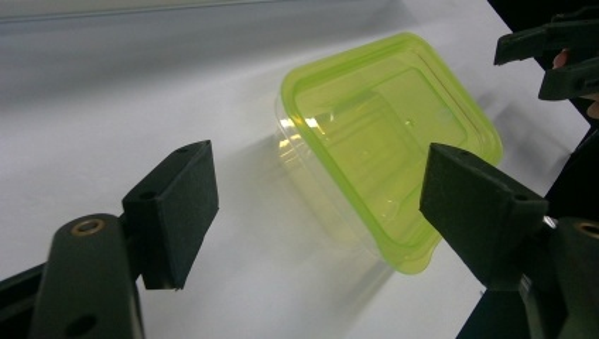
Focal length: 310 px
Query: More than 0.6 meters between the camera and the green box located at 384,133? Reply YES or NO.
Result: NO
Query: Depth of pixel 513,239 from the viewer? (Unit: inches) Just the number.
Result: 2.9
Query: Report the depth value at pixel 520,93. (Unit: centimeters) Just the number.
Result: 39.3
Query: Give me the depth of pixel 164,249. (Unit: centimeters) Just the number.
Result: 7.4
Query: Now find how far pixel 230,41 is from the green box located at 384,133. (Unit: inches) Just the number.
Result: 5.1
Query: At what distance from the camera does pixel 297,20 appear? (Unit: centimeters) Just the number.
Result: 24.6
